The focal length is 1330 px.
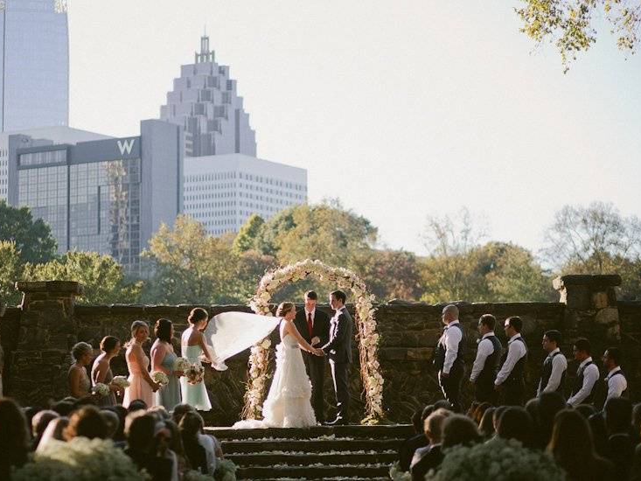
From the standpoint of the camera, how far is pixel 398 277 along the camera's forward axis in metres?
79.9

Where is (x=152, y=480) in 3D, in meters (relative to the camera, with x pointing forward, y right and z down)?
(8.18, -1.03, 1.48)

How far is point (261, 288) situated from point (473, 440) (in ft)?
30.2

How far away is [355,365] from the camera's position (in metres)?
17.8

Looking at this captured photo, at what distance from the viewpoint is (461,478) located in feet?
25.7

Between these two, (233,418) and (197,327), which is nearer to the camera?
(197,327)

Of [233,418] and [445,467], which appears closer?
[445,467]

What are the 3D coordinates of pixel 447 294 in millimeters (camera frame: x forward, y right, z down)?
(74829, 7108, 3015)

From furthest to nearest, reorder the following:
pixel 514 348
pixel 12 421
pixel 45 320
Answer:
1. pixel 45 320
2. pixel 514 348
3. pixel 12 421

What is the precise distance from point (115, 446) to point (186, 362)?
5.69 m

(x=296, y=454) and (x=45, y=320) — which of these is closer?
(x=296, y=454)

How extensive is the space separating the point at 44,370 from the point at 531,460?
34.5ft

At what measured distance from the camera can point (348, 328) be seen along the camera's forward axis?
15653 millimetres

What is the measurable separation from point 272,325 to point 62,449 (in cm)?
884

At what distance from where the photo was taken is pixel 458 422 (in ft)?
27.1

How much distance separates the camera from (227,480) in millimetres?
10790

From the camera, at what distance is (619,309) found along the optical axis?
18.1 meters

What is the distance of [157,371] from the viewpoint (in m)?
13.8

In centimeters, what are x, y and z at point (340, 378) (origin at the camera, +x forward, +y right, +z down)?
(1572, 24, 162)

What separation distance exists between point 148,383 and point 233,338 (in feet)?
10.2

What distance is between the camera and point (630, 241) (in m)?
66.4

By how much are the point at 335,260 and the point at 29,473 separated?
71767 millimetres

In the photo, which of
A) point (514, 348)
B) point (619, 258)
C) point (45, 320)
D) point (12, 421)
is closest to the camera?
point (12, 421)
